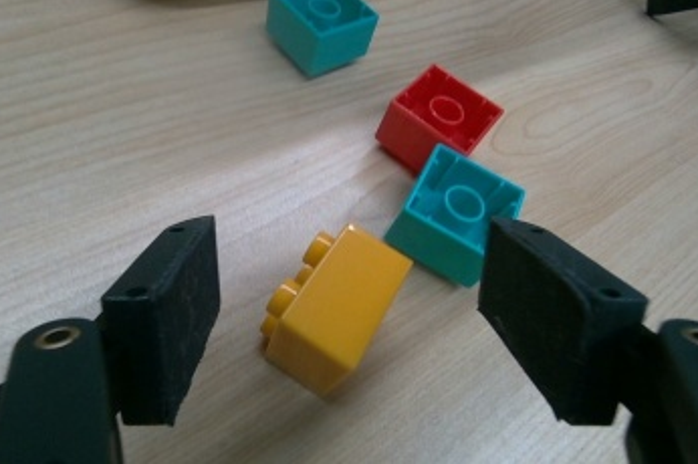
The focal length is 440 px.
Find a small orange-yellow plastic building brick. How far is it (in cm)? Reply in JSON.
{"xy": [335, 307], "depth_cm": 9.8}
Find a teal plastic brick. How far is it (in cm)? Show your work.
Pixel: (454, 212)
Endpoints: (427, 266), (483, 168)
Apparent size = sqrt((483 - 427)^2 + (266 - 168)^2) = 113 px
Real size ≈ 3.6 cm
Distance from the camera = focal length * real size / apparent size = 440 * 3.6 / 113 = 14.0 cm
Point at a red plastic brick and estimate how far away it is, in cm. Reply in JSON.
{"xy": [438, 118], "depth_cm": 15.0}
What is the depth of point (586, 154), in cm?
19.1
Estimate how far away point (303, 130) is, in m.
0.16
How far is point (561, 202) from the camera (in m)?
0.17
